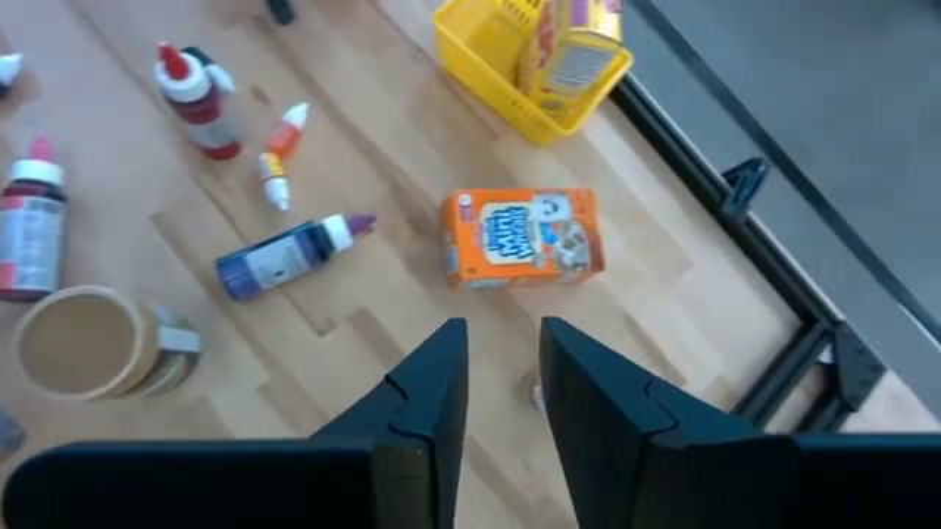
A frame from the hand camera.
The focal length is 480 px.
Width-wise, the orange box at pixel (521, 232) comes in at 0.078 m.
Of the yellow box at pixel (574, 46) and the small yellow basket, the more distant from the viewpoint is the small yellow basket.
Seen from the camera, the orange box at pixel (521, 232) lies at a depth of 0.380 m.
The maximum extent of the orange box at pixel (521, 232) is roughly 0.126 m.
